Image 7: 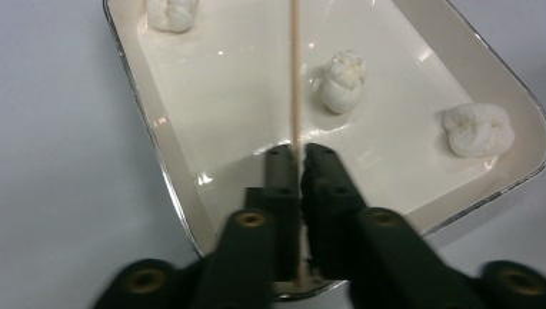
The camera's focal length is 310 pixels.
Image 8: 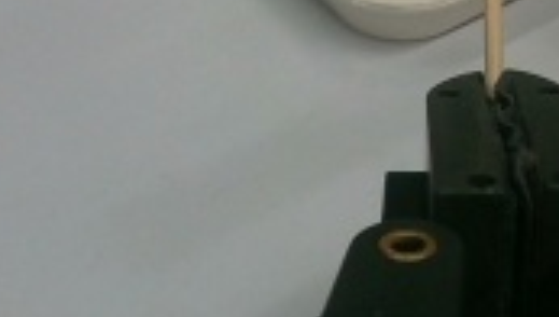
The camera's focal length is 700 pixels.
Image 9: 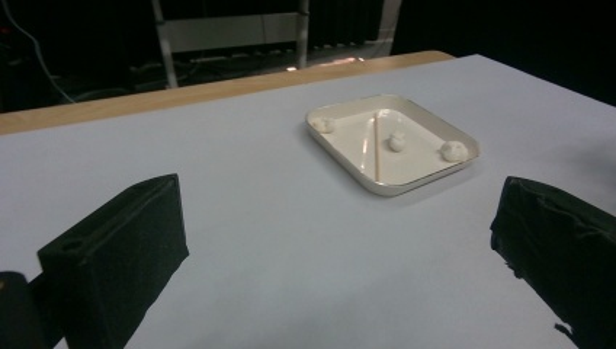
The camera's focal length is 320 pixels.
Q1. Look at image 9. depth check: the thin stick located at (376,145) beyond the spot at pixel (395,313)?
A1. Yes

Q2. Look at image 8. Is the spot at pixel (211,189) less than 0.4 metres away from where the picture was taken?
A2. Yes

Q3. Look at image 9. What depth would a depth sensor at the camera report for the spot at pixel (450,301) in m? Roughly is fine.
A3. Roughly 0.21 metres

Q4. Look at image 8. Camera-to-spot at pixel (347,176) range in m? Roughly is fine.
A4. Roughly 0.19 metres

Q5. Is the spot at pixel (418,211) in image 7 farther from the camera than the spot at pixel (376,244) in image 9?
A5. No

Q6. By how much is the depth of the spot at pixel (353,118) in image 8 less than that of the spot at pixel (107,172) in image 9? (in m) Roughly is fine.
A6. 0.09 metres

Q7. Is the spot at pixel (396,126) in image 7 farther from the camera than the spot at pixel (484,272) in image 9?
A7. No

